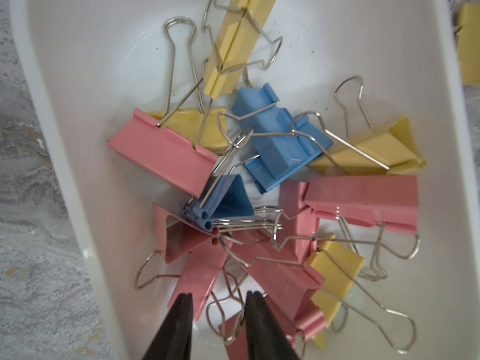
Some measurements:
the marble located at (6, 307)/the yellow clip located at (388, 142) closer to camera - the yellow clip
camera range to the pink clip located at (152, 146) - 11 centimeters
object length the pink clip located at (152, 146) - 5 centimeters
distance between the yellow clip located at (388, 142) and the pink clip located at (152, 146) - 12 centimeters
